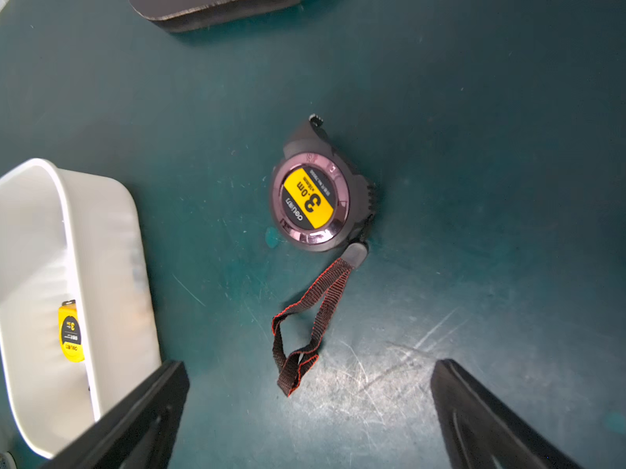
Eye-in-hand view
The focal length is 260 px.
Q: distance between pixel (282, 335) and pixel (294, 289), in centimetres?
Around 3.7cm.
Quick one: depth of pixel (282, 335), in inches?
8.2in.
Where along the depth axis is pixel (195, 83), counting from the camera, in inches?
I'd say 9.1in.
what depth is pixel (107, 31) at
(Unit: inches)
Looks like 10.8in.
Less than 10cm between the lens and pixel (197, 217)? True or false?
false
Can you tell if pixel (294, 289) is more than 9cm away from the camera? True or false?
true
